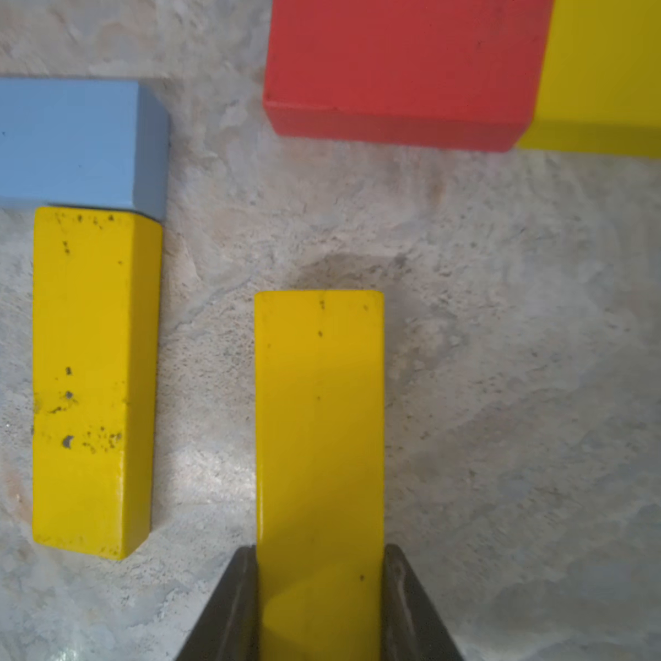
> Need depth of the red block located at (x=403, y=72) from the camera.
Somewhere near 8.4 centimetres.
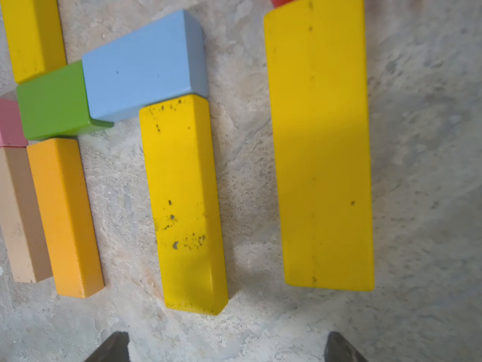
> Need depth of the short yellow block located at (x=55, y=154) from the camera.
Somewhere near 14.1 centimetres.
